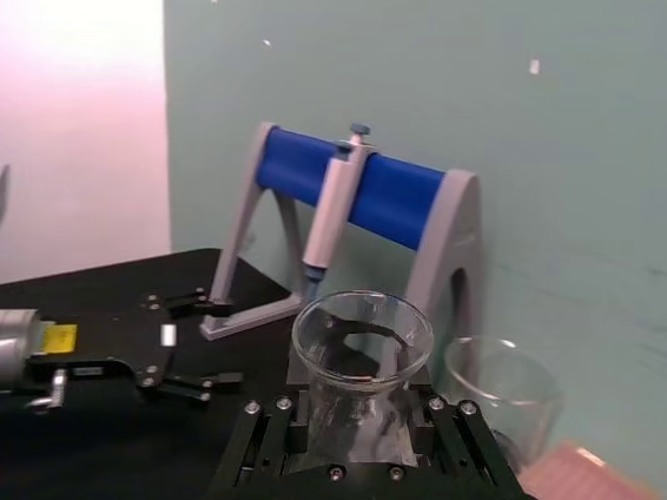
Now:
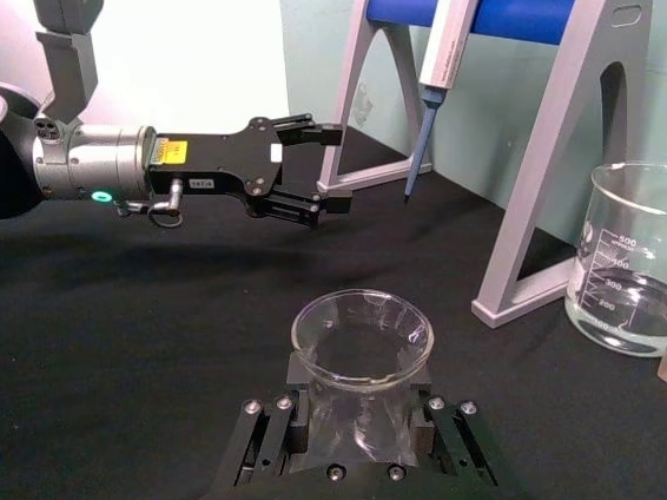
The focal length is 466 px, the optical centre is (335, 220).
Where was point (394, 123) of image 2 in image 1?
[276, 257]
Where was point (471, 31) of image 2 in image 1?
[348, 221]
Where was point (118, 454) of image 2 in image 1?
out of view
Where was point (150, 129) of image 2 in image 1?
[36, 314]
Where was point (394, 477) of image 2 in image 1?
on the gripper
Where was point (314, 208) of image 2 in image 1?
[205, 396]
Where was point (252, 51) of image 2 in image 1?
[137, 168]
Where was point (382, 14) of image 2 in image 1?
[271, 183]
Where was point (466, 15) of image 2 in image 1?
[343, 212]
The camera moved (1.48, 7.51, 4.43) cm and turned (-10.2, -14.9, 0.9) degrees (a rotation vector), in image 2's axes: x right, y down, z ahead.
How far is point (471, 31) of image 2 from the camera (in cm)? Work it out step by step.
Match in image 1: (348, 221)
Lens distortion: small
Without the rotation = (348, 221) rotated by (10.2, 14.9, -0.9) degrees = (474, 134)
Shift in y = 134 − 31 = 103 px
Pixels from centre = 134 − 220 = -86 px
Depth = (focal length × move down − pixels from centre × move ahead) ÷ shift = (466 × 7.51 − (-86) × 4.43) ÷ 103 = (3499.66 − (-380.98)) ÷ 103 = 3880.64 ÷ 103 = 37.7 cm
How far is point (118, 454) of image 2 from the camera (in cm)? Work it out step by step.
Match in image 1: out of view, so can't triangulate
Depth by eye ≈ 27.5 cm
